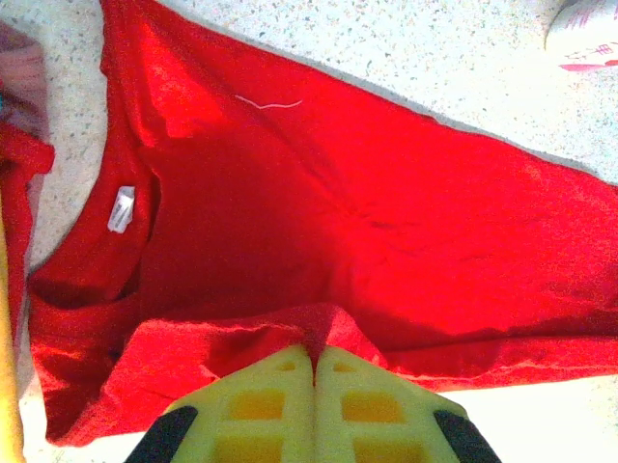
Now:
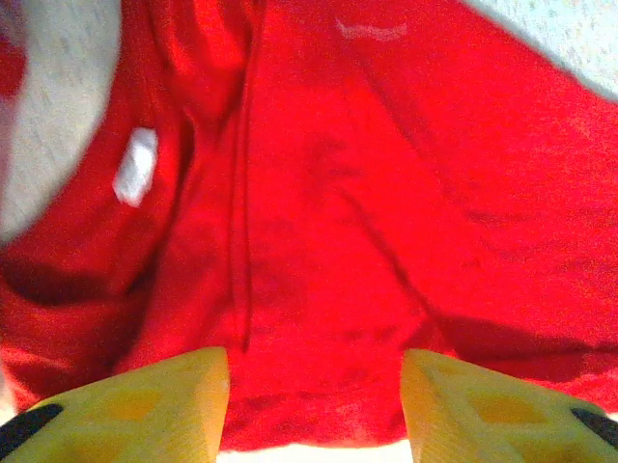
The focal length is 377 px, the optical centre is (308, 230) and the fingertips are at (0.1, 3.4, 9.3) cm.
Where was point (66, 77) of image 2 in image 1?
[74, 157]
